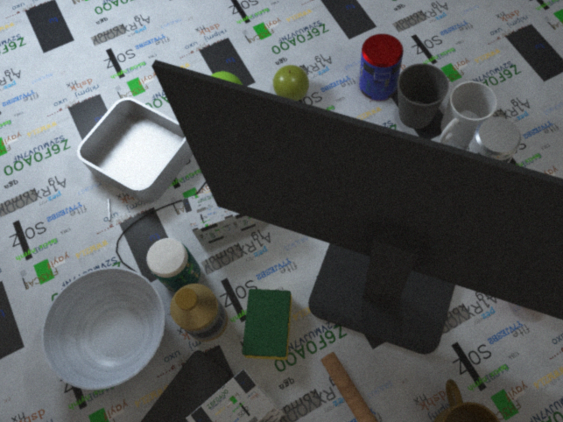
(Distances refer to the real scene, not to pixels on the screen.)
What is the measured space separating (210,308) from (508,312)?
0.477m

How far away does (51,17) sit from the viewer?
3.985 ft

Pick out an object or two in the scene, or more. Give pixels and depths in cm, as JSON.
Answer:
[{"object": "monitor", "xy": [426, 204], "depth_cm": 58.9}, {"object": "mug", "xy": [470, 106], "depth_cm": 102.8}, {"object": "bottle", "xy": [199, 312], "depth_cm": 81.5}]

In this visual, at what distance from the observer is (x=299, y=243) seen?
970mm

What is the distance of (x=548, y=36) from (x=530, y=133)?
236 millimetres

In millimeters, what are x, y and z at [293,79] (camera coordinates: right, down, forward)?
(23, -241, 1031)

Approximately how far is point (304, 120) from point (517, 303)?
1.410ft

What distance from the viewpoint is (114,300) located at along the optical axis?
3.111 feet

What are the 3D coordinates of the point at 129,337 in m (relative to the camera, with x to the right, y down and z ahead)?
(-0.245, 0.204, 0.927)

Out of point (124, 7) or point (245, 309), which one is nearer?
point (245, 309)

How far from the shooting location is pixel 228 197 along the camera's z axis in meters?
0.801

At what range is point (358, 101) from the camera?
1073mm

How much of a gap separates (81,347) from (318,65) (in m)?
0.668

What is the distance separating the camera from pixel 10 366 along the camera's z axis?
0.930 meters

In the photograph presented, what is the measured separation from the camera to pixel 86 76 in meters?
1.147

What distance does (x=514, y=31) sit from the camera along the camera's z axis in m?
1.111

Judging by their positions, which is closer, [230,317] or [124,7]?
[230,317]
